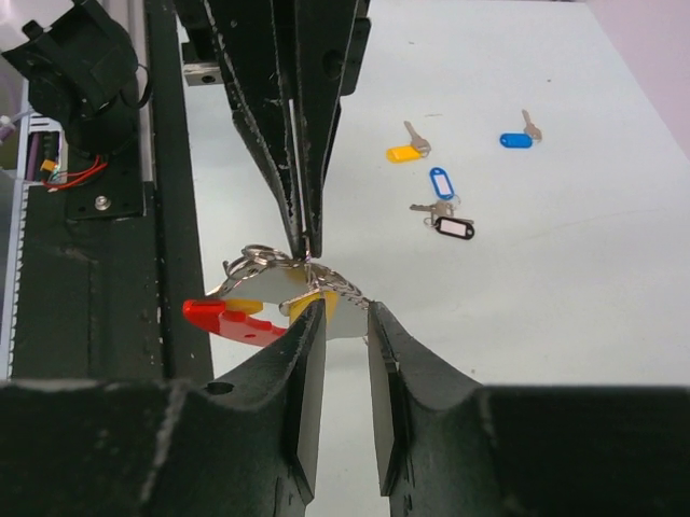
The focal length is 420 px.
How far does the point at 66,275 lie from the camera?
0.39 meters

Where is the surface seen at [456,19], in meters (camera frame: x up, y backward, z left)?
(0.380, -0.658, -0.168)

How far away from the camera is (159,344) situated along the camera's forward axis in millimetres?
381

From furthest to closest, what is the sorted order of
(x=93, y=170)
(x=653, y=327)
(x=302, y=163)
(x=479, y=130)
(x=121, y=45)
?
(x=479, y=130) → (x=653, y=327) → (x=93, y=170) → (x=121, y=45) → (x=302, y=163)

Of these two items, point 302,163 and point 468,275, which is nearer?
point 302,163

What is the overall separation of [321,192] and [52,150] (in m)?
0.42

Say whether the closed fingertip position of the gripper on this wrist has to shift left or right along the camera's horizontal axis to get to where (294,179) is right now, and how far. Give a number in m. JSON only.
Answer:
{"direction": "left", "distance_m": 0.021}

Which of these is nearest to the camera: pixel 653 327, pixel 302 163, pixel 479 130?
pixel 302 163

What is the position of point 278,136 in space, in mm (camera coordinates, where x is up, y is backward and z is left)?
(47, -159, 27)

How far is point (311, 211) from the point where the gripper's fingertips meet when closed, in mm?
48

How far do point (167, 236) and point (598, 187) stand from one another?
0.54m

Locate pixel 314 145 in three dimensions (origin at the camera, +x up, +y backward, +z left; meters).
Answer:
(0.044, -0.162, 0.014)

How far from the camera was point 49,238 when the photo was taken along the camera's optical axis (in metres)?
0.40

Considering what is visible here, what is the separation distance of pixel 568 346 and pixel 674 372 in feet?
0.41

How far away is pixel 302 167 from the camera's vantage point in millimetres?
166

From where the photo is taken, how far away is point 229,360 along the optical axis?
389mm

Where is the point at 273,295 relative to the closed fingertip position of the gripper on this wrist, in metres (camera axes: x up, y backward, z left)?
(0.001, -0.041, 0.033)

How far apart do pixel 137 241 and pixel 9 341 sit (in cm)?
13.5

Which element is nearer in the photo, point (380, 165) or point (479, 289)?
point (479, 289)

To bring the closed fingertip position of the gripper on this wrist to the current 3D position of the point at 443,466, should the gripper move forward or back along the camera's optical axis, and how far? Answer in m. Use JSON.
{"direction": "back", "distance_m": 0.103}

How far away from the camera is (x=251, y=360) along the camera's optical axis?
0.300 ft

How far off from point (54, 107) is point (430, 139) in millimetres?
405

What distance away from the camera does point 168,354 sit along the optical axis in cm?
38.4

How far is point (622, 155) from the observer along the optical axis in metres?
0.59

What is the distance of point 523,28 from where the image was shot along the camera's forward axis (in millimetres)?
679

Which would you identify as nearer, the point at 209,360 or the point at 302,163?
the point at 302,163

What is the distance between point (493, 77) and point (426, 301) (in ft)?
1.25
